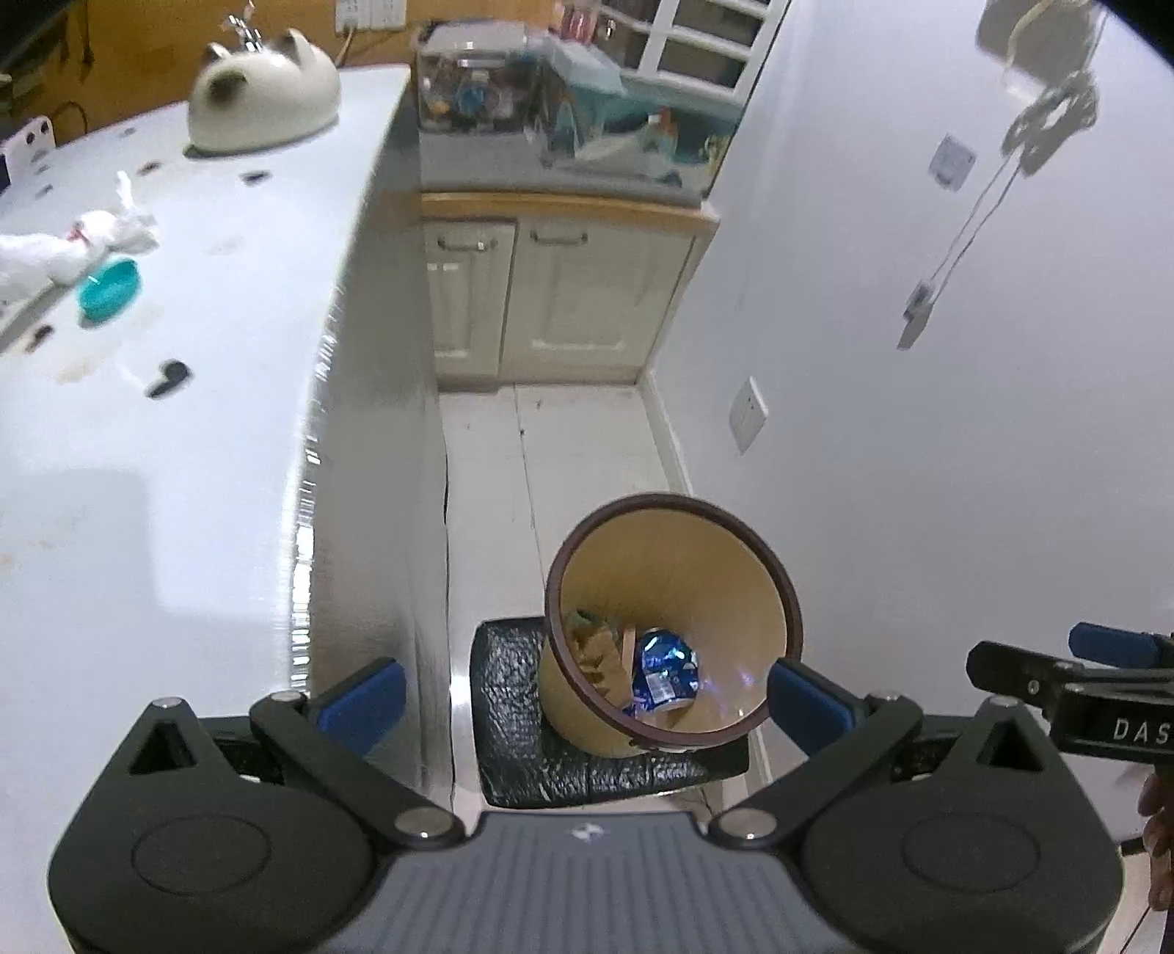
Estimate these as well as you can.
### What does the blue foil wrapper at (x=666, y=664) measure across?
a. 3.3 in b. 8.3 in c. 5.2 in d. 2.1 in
a

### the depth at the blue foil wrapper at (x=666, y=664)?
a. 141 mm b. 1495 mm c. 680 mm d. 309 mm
c

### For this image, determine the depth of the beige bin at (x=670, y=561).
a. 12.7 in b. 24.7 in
b

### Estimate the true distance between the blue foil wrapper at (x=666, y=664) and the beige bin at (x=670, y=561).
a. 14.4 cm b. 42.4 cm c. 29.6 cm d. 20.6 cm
a

